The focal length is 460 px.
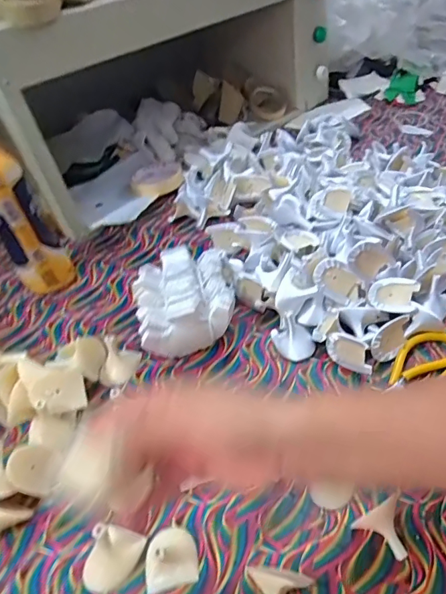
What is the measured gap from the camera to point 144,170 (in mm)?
880

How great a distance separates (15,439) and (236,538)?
26.3 cm

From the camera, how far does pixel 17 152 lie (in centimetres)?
73.6

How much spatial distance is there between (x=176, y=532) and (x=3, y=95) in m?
0.57

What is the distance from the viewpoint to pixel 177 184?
83.0cm

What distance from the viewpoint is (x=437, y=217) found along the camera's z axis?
0.60 meters

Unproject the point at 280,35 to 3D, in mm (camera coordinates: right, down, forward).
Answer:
(135, -523, 976)

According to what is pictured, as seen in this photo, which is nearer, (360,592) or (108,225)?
(360,592)

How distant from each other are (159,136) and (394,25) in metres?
0.59

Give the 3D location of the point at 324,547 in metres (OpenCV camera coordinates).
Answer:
(0.089, 0.216, 0.360)

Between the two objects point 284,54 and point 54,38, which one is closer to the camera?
point 54,38

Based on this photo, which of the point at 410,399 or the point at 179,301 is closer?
the point at 410,399

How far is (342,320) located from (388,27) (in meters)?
0.82

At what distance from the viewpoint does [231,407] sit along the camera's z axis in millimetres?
285

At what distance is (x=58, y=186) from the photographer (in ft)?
2.46

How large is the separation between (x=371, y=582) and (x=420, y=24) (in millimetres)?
1161

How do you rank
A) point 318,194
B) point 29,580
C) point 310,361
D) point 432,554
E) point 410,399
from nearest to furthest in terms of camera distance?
point 410,399
point 432,554
point 29,580
point 310,361
point 318,194

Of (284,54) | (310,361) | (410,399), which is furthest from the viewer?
(284,54)

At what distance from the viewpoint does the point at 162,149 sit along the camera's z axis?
2.964ft

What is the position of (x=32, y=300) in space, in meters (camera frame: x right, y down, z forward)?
(-0.245, 0.012, 0.690)

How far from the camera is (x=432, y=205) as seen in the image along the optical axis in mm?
615

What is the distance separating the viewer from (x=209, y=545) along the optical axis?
1.257 feet

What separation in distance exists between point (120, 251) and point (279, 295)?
0.30 m
